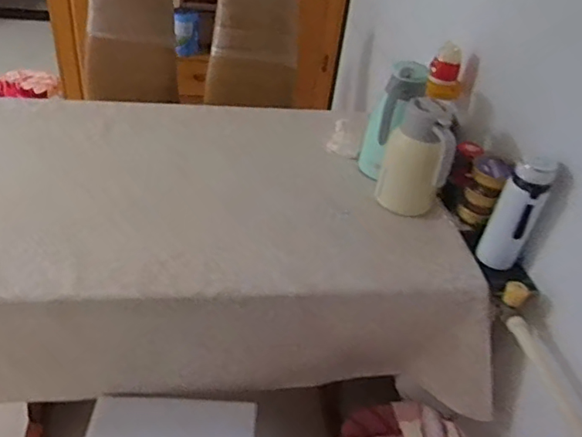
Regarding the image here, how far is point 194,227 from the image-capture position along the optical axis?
1096 millimetres

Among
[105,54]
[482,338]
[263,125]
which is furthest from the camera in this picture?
[105,54]

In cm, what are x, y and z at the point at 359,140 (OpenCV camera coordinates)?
(18.6, -21.3, 143.8)

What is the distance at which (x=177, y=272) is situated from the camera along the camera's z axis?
101.4 centimetres

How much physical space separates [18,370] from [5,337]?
0.343 feet

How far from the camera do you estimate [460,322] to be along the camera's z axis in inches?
44.28

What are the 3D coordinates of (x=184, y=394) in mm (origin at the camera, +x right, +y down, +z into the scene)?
(-232, 381, 1147)

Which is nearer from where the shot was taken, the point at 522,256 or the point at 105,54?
the point at 522,256

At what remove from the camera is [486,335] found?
112.8 cm

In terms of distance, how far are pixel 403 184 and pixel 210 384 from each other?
0.62 meters

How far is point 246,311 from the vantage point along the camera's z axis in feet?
3.30

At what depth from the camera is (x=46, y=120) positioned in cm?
134.8

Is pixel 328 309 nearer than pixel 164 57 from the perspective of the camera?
Yes

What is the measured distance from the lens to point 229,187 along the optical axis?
1.18 meters

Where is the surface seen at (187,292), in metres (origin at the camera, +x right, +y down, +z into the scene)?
(-0.190, 0.135, 0.970)

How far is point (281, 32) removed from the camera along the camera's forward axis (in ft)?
6.61

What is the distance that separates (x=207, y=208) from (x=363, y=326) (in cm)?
41.7

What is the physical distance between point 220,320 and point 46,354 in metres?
0.35

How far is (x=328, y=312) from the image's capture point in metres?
1.06

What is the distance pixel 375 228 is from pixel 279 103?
1092mm

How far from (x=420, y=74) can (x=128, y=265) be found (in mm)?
797

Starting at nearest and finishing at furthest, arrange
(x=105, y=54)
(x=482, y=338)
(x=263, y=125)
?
(x=482, y=338) → (x=263, y=125) → (x=105, y=54)
